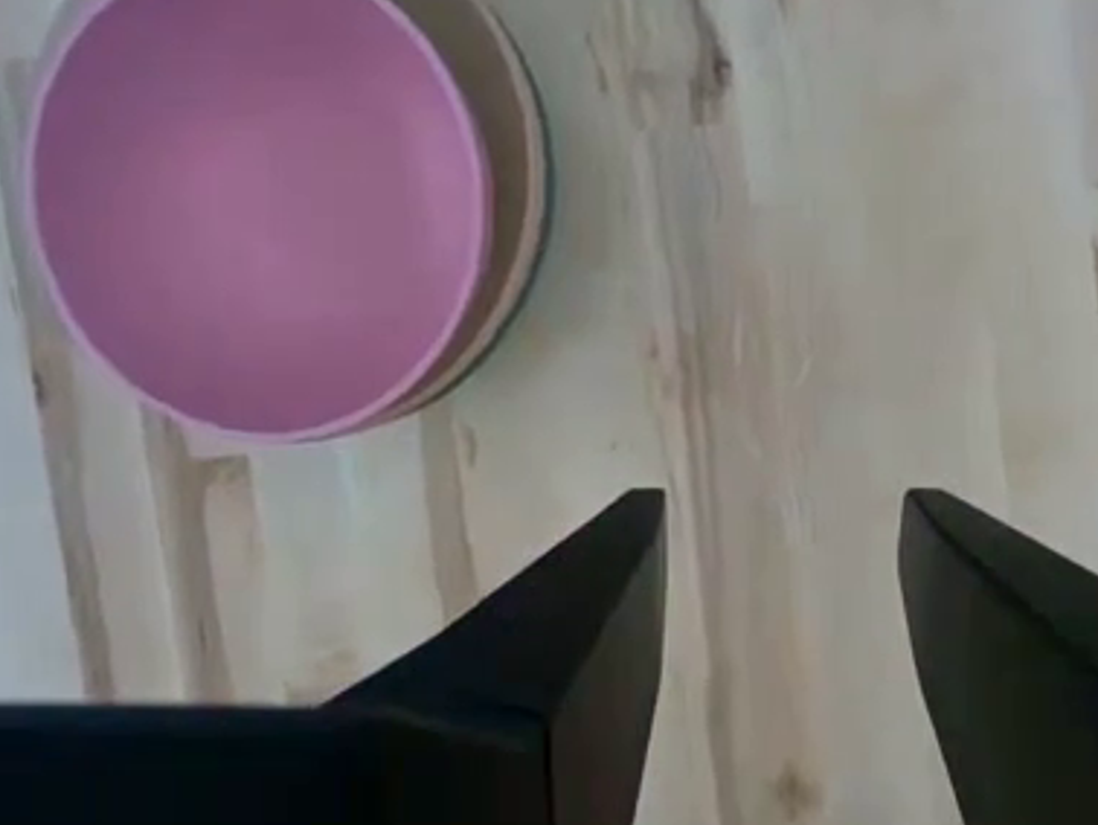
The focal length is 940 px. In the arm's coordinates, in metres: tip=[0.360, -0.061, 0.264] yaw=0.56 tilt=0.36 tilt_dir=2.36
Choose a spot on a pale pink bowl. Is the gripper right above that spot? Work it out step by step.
Pale pink bowl: pixel (259, 167)
Where the gripper would land: (779, 424)
Gap right in the image ~ -0.162 m
Gap up in the image ~ 0.086 m
Image right, in the arm's axes = (cos(yaw), sin(yaw)) = (cos(0.56), sin(0.56)) = (0.847, 0.531)
Image up, in the arm's axes = (-sin(yaw), cos(yaw)) = (-0.531, 0.847)
Move = gap right * image right + gap up * image up = -0.162 * (0.847, 0.531) + 0.086 * (-0.531, 0.847) = (-0.183, -0.013) m
Target = tip + move = (0.360, -0.061) + (-0.183, -0.013) = (0.177, -0.074) m
Distance to move = sqrt((-0.183)**2 + (-0.013)**2) = 0.183 m
Lined up (within 0.02 m)? 0.183 >= 0.02, so no
